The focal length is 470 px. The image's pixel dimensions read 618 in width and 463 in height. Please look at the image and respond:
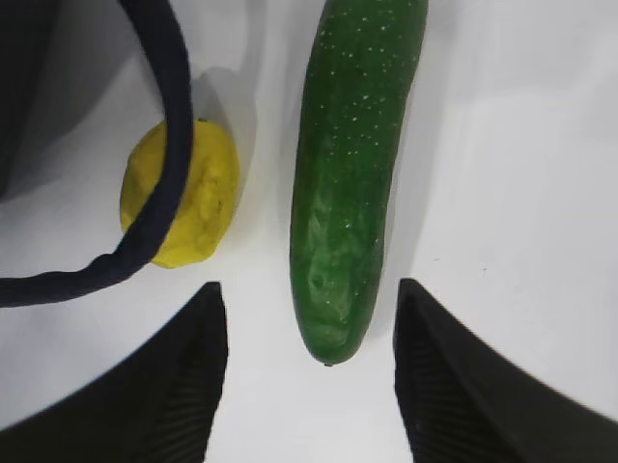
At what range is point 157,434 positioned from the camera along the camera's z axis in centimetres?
6.8

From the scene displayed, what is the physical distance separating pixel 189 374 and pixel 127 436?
0.03m

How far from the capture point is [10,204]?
307 mm

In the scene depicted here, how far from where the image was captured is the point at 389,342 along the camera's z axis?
224 mm

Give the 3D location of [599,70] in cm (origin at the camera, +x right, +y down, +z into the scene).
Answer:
(11.1, -5.5, 18.4)

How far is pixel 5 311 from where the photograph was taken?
1.036 ft

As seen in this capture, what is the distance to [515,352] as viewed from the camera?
0.20 metres

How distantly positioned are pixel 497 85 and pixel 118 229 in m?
0.21

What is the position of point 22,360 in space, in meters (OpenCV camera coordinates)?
(-0.189, 0.096, 0.313)

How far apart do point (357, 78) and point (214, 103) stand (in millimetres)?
94

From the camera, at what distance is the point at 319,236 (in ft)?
0.61

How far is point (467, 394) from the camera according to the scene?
72mm

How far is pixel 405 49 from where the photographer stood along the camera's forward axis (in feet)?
0.60

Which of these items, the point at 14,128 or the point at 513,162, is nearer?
the point at 513,162

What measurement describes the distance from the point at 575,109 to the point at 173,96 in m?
0.16

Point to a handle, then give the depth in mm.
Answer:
(178,140), 187 mm

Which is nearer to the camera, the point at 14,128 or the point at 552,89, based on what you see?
the point at 552,89

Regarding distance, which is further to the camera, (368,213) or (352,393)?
(352,393)
